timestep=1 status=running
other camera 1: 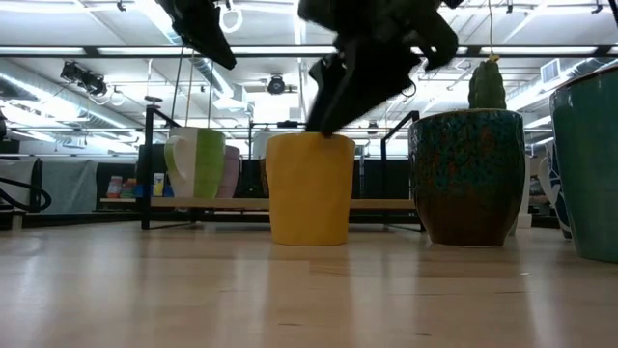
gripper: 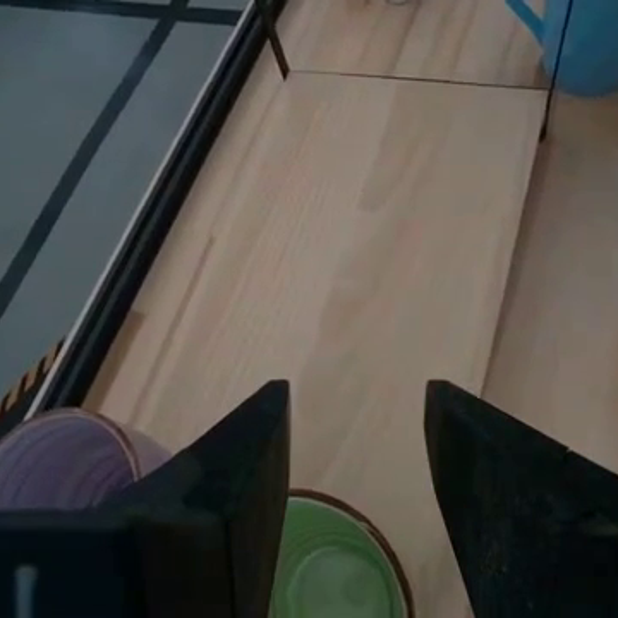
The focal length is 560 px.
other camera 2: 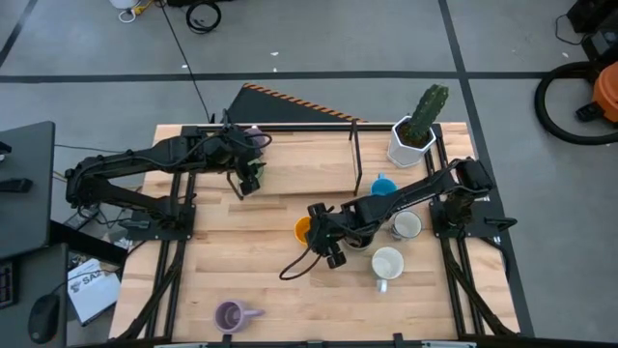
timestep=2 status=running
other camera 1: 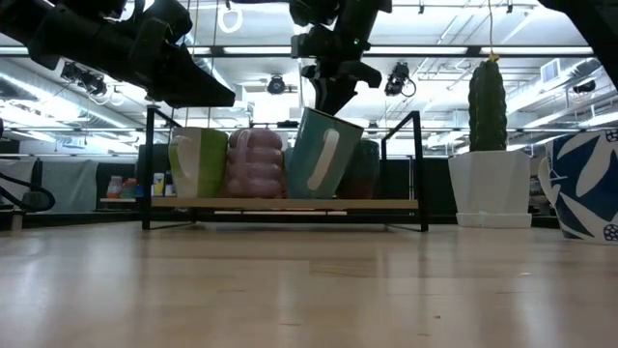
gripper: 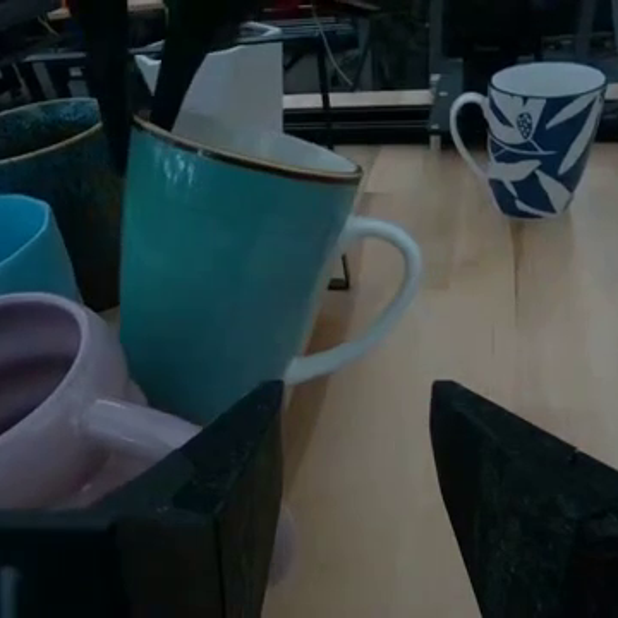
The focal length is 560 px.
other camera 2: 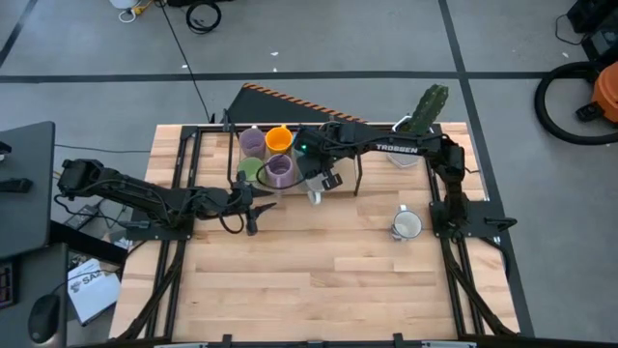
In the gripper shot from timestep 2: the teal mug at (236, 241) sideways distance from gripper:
Left 38 mm.
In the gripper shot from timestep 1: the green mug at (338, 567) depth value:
272 mm.
